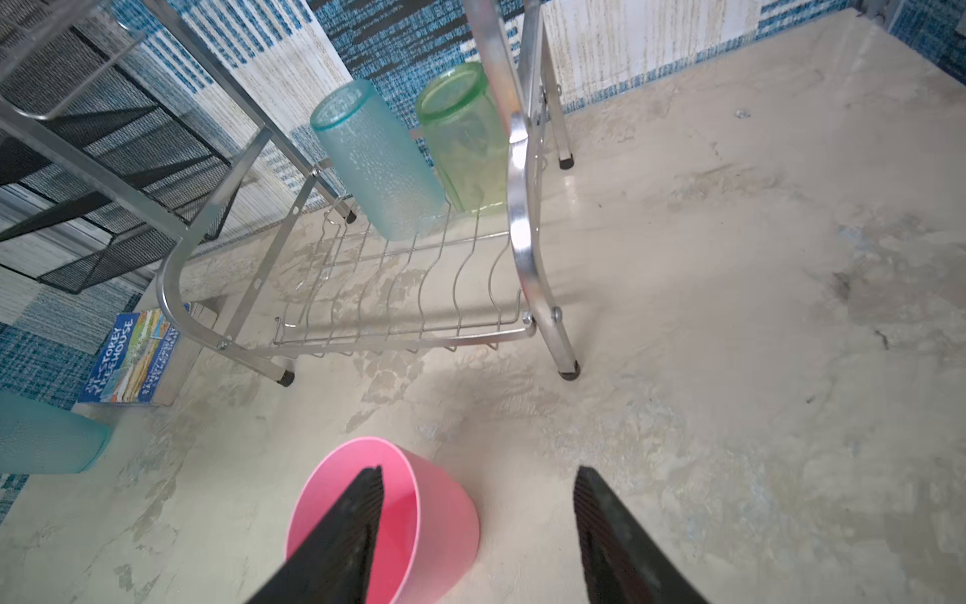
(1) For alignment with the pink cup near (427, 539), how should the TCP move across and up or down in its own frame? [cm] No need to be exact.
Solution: left by 2 cm; down by 8 cm
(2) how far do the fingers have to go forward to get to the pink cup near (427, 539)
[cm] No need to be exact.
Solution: 3 cm
